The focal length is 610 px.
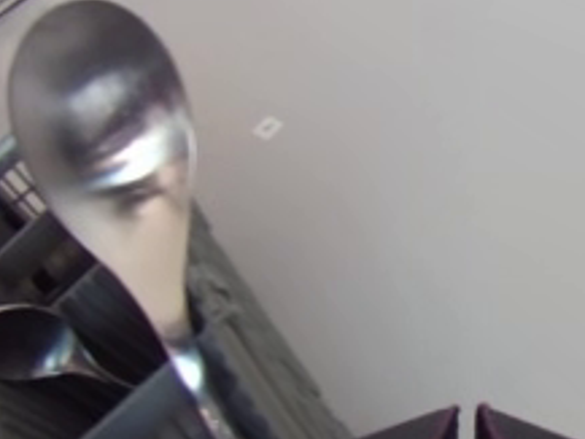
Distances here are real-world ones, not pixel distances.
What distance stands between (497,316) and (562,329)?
27 millimetres

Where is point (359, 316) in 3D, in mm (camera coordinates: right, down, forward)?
(29, 42, 264)

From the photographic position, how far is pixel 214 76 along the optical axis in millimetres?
441

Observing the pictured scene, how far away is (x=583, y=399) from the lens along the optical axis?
19.8cm

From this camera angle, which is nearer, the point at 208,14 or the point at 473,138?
the point at 473,138

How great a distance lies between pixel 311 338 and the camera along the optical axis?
0.27 m

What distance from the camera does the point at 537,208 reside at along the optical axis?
0.26 metres

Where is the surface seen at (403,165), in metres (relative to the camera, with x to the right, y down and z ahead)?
(0.055, -0.027, 0.307)

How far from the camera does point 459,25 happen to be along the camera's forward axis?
0.36m

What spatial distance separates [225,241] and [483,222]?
138mm

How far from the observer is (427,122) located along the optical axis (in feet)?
1.05

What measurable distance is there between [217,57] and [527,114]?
252 millimetres

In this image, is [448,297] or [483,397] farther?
[448,297]

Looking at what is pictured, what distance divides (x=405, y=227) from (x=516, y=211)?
0.171 ft

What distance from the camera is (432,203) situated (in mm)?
284

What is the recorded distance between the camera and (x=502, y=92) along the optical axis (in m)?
0.31

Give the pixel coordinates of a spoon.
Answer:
[109, 117]

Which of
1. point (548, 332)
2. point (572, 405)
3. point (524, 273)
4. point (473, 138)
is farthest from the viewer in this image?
point (473, 138)
